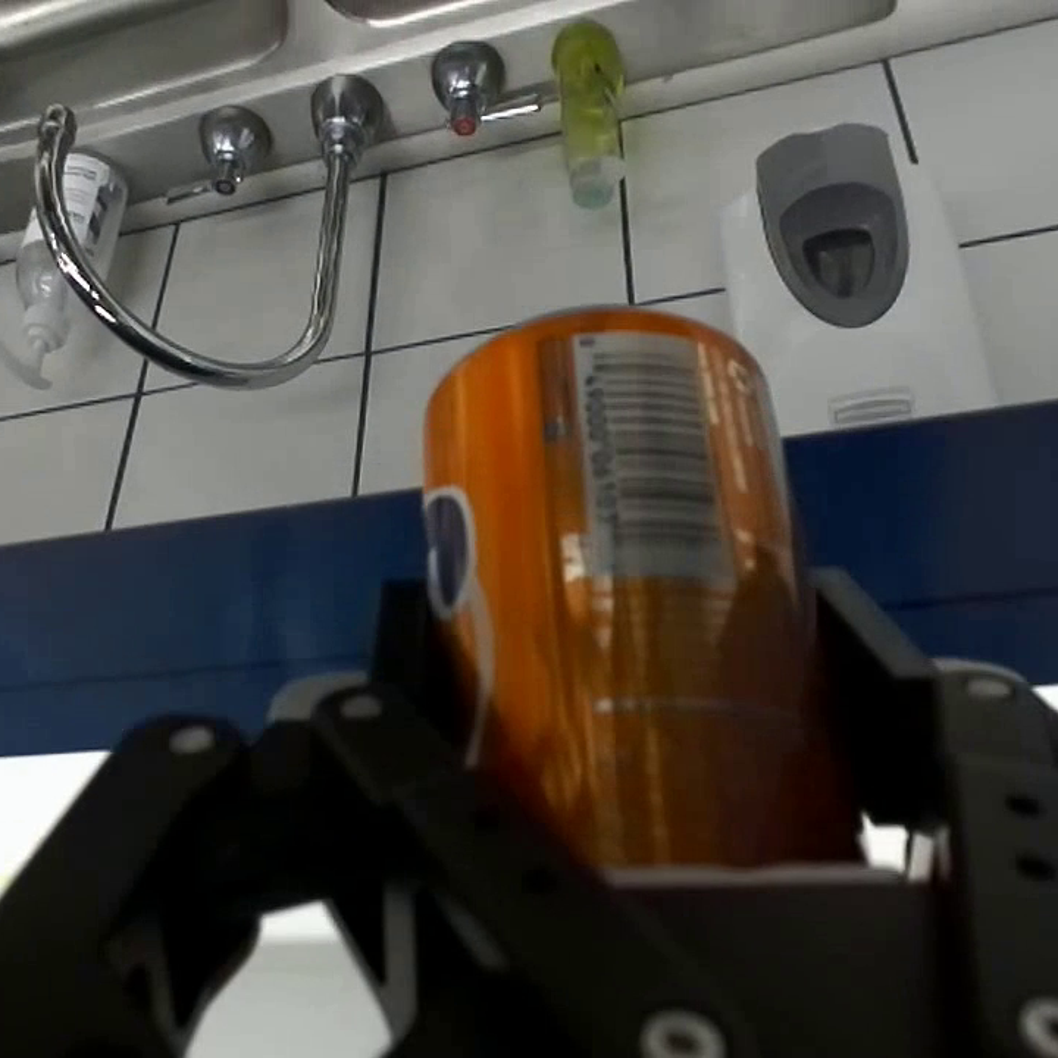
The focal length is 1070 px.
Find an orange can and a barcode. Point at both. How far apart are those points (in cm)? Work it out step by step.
Orange can: at (631, 588), depth ≈ 13.6 cm
Barcode: at (653, 456), depth ≈ 14.4 cm
Gap in the image plane ≈ 1.8 cm
Depth gap = 14.4 - 13.6 = 0.8 cm
Distance = √(gap in the image plane² + depth gap²) = √(1.8² + 0.8²) = 2.0 cm
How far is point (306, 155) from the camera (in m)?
0.926
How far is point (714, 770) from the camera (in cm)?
12.6
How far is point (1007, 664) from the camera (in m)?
0.235
